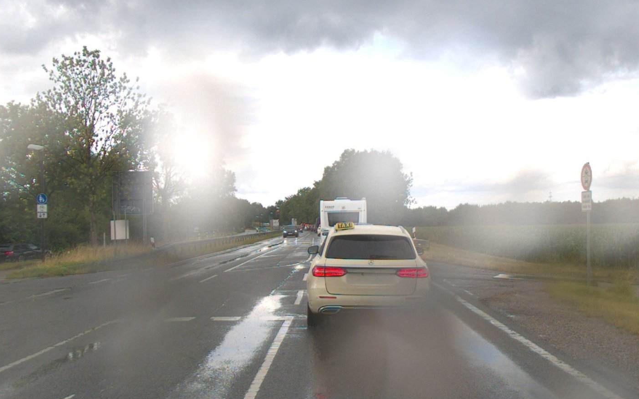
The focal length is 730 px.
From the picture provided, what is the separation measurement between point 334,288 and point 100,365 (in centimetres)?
325

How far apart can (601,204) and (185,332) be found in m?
10.0

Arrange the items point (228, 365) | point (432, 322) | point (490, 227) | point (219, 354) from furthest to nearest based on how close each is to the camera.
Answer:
point (490, 227) > point (432, 322) > point (219, 354) > point (228, 365)

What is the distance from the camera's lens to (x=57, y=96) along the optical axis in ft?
141

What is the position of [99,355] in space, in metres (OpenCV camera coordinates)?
(-2.70, 1.83, 9.05)

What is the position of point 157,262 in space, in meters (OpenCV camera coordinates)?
(-7.03, 2.61, 32.18)

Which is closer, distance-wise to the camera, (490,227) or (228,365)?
(228,365)

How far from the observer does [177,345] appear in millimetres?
9631

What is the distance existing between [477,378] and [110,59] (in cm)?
4318

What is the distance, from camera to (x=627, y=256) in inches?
1103

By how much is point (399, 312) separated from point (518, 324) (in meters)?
2.57

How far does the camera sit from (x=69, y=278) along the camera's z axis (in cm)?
2538

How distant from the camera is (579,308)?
13.9 meters

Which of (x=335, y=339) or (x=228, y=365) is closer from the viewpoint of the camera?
(x=228, y=365)

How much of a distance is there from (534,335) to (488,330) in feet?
2.36

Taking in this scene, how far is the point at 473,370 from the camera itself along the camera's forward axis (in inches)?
308

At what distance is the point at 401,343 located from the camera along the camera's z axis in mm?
9619

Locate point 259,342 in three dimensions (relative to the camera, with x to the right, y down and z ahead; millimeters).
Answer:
(-794, 1799, 9665)

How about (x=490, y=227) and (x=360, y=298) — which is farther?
(x=490, y=227)

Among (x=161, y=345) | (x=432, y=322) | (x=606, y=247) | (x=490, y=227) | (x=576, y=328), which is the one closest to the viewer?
(x=161, y=345)

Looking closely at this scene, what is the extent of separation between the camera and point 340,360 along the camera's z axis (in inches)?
389

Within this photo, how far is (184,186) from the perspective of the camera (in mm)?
60722

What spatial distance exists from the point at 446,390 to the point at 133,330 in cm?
593
